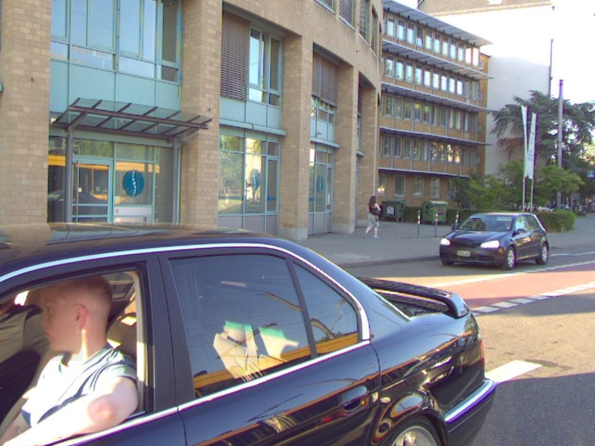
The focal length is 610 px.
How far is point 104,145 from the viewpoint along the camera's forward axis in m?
15.1

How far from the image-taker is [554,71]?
212 ft

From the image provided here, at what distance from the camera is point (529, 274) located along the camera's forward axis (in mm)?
15134

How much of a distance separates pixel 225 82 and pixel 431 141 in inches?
1580

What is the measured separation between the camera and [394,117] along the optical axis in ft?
167

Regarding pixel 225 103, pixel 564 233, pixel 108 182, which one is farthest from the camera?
pixel 564 233

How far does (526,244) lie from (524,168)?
2891 centimetres

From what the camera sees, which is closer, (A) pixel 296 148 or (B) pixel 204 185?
(B) pixel 204 185

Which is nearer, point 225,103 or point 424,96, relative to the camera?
point 225,103

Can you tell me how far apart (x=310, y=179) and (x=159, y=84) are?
24.4 feet

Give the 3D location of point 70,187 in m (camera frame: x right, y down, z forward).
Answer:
(-6.30, -0.94, 16.17)

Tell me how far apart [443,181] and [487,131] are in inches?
432

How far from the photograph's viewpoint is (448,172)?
58.3 meters

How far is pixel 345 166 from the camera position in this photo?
86.3 ft

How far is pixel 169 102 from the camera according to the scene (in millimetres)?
16285

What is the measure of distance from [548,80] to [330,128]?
46.0m

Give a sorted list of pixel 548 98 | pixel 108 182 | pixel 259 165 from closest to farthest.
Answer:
pixel 108 182 → pixel 259 165 → pixel 548 98

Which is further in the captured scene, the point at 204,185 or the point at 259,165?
the point at 259,165

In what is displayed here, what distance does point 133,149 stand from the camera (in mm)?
15339

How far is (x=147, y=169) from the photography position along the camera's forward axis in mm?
15976

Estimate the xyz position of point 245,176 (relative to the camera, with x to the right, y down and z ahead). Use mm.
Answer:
(-1687, -1443, 19398)

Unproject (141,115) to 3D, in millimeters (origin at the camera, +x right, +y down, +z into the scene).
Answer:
(-3693, -2462, 13978)

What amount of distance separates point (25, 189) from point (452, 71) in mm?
51208
